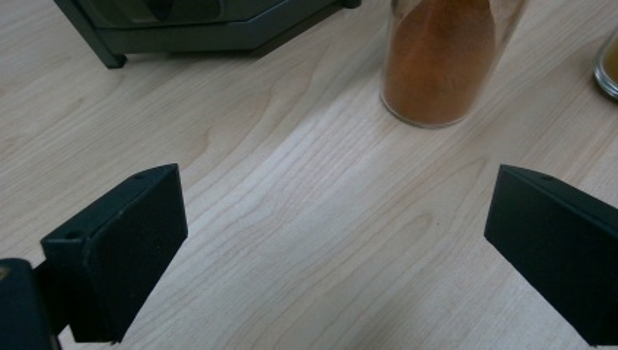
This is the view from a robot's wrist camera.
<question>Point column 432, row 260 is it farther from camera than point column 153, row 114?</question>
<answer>No</answer>
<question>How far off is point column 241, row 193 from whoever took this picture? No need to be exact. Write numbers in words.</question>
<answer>One hundred seventy millimetres</answer>
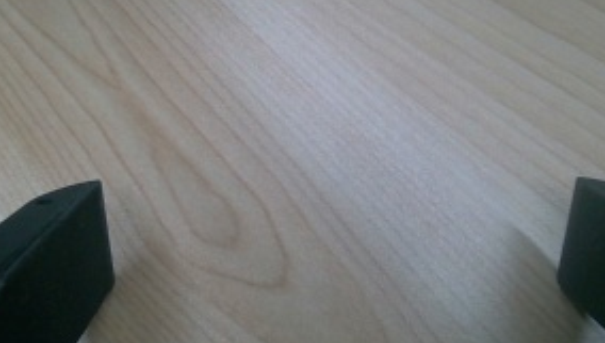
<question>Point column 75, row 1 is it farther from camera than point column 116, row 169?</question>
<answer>Yes</answer>
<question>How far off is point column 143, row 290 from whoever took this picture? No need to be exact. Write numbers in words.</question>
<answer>One hundred twenty-three millimetres</answer>
